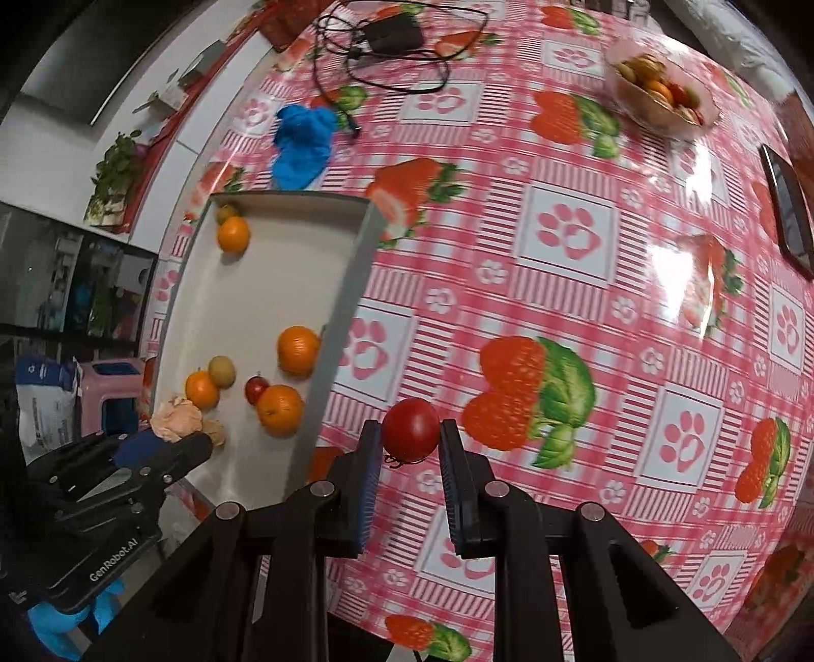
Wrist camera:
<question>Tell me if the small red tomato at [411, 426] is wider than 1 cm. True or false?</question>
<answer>true</answer>
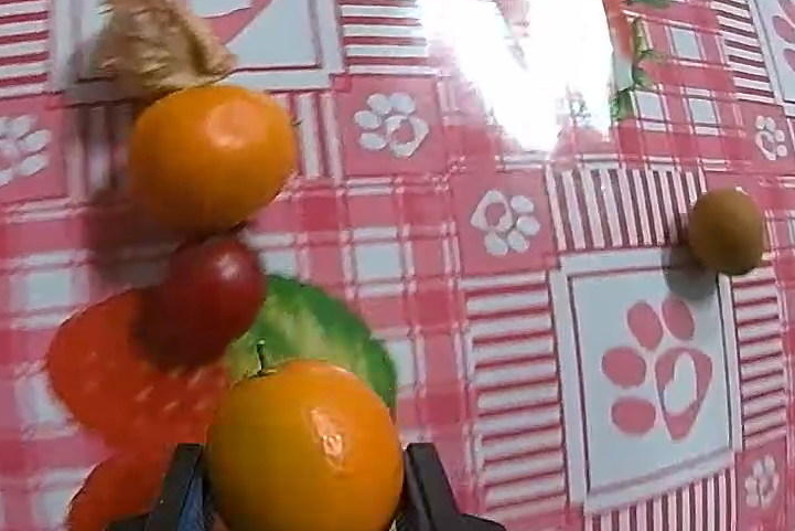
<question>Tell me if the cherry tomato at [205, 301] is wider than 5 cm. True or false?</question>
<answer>false</answer>
